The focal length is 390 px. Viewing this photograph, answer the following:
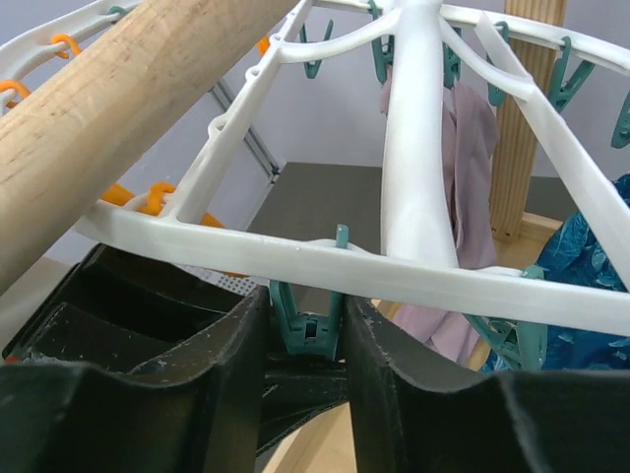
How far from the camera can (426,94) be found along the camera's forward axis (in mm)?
181

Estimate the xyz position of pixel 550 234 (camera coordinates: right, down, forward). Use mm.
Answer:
(364, -9, 590)

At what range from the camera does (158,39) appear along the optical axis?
12.5 centimetres

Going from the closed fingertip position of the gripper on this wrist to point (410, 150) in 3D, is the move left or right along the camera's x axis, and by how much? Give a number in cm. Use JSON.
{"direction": "right", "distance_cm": 4.4}

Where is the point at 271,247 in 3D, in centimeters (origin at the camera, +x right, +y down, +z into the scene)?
(-1.4, 0.3, 12.4)

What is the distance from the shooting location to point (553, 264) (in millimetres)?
342

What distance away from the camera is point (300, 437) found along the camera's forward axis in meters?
0.575

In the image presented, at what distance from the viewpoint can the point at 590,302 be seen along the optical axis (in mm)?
120

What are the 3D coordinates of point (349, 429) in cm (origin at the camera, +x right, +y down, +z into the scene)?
(5.1, 27.4, 55.6)

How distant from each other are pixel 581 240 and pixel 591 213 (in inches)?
7.37

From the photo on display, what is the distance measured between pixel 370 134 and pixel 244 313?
2.355 feet

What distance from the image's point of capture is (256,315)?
0.113 metres

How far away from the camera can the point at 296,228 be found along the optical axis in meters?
0.832

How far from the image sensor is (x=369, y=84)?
2.208ft

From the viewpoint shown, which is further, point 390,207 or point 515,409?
point 390,207

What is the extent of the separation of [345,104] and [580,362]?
576 mm

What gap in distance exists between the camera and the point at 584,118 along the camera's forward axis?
565mm

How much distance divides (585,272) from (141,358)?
13.22 inches

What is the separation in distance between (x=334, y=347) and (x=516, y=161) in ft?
1.373

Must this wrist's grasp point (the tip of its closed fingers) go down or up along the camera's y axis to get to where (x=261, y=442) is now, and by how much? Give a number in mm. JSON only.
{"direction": "down", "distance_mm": 68}

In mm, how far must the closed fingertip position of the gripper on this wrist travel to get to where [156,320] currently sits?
64

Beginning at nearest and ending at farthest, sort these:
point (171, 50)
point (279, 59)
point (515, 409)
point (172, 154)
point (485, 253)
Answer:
1. point (515, 409)
2. point (171, 50)
3. point (279, 59)
4. point (485, 253)
5. point (172, 154)

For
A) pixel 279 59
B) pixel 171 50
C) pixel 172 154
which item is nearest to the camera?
pixel 171 50

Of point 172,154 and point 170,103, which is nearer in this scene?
point 170,103

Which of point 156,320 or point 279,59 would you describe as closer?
point 156,320

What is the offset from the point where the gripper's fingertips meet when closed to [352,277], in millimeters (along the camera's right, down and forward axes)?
(16, -8, -25)

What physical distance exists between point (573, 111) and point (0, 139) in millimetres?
675
